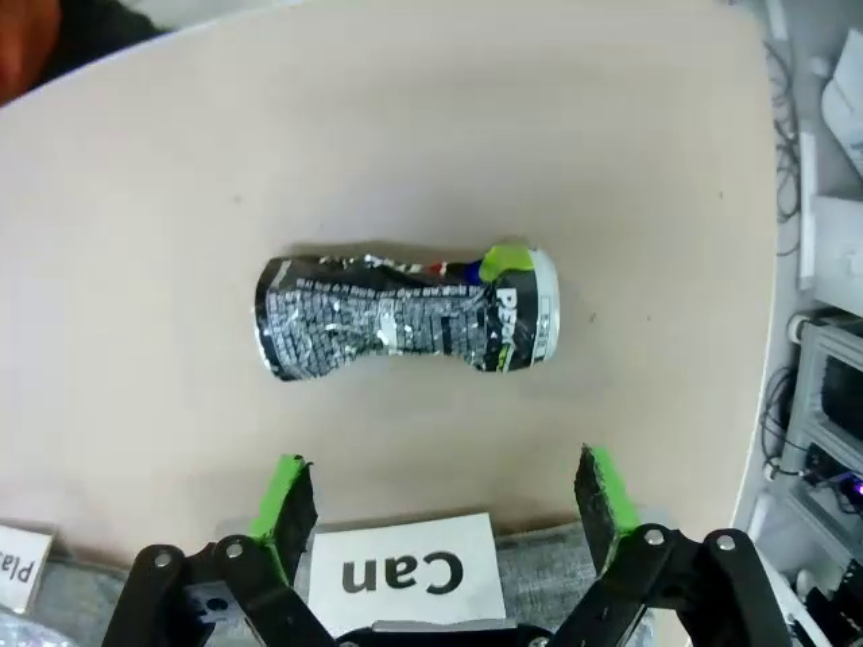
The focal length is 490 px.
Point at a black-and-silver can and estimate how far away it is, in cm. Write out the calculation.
Position in the image: (406, 317)
Opposite edges: (255, 322), (558, 305)
Apparent span = √((558 - 255)² + (322 - 305)²) = 303 px
Actual span ≈ 12.6 cm
Distance = focal length × actual span / apparent span = 490 × 12.6 / 303 = 20.4 cm
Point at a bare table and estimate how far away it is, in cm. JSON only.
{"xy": [163, 202], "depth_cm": 22.9}
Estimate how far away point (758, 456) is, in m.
1.308
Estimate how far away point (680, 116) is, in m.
0.223
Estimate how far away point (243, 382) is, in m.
0.261
